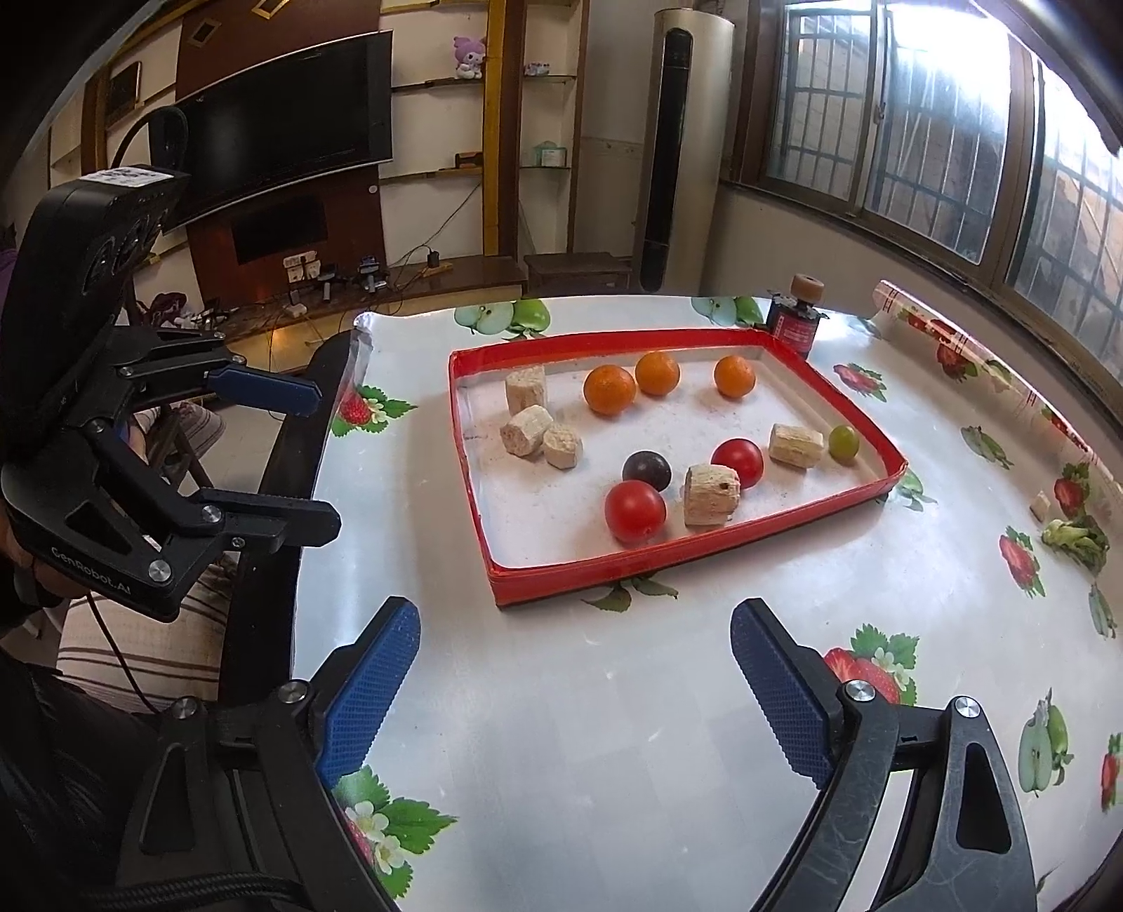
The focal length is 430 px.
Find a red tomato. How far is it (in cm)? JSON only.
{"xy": [633, 504], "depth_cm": 21.2}
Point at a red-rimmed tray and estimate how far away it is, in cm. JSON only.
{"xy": [544, 537], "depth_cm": 22.6}
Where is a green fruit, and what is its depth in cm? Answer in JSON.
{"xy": [844, 441], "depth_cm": 27.4}
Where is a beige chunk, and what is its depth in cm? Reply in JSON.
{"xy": [711, 495], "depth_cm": 21.6}
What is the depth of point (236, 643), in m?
0.16
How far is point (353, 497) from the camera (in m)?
0.24
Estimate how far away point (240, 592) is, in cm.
18.0
